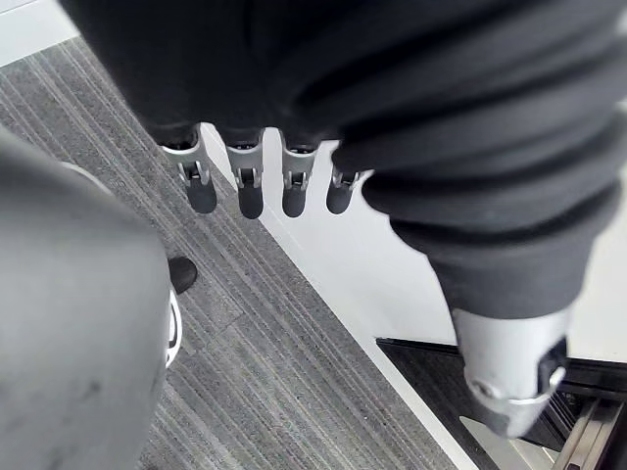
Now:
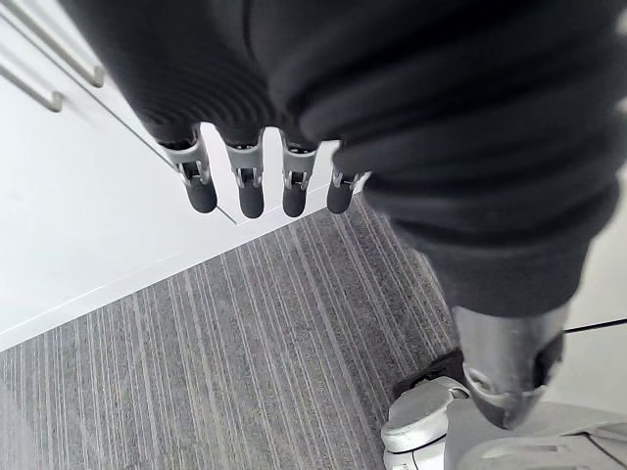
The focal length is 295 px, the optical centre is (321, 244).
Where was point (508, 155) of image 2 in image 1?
on the gripper
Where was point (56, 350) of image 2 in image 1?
out of view
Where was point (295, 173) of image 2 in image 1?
on the gripper
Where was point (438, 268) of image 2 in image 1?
on the gripper
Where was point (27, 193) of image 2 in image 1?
out of view
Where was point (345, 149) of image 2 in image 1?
on the gripper
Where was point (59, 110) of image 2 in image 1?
out of view
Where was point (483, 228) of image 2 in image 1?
on the gripper
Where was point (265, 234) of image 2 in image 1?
hidden
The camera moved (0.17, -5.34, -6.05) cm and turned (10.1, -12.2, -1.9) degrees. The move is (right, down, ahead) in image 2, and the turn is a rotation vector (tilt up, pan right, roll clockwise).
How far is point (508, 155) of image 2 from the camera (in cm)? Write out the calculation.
Match in image 1: it moves with the camera, so can't triangulate
Depth: about 5.3 cm
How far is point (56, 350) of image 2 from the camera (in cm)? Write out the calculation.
Match in image 1: out of view, so can't triangulate
Depth: about 89.4 cm
